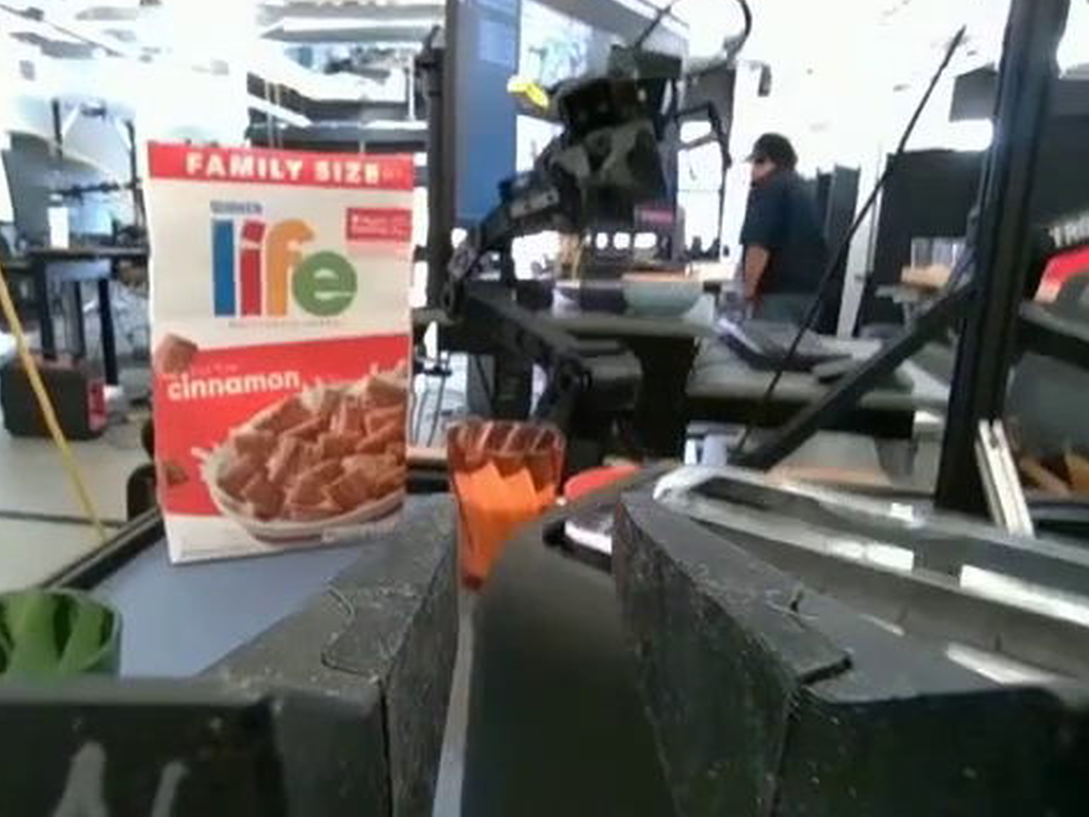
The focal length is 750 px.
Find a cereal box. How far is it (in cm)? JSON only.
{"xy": [280, 225], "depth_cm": 54.8}
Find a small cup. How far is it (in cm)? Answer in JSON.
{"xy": [506, 455], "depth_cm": 52.5}
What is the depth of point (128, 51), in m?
4.83
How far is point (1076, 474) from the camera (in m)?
1.09
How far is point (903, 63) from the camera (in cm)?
484.3
